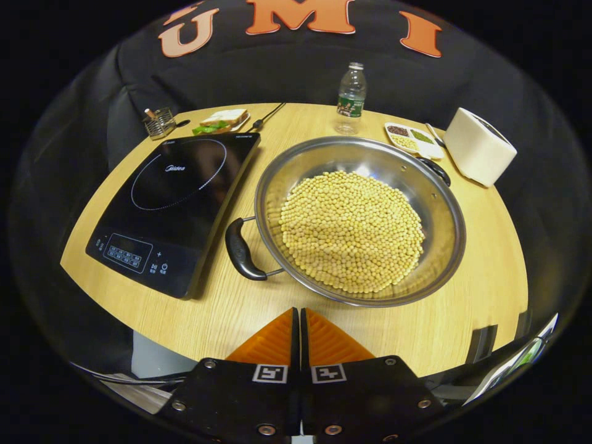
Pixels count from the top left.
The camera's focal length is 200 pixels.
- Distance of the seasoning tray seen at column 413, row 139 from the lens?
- Close to 41.6 centimeters.
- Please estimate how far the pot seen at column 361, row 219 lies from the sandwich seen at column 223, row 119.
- ~43.9 centimeters
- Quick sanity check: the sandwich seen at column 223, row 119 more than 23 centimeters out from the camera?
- Yep
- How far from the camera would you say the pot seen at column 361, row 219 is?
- About 26.8 centimeters.
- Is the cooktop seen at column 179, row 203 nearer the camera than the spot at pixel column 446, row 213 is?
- Nope
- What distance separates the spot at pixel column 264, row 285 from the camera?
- Somewhere near 23.6 centimeters.
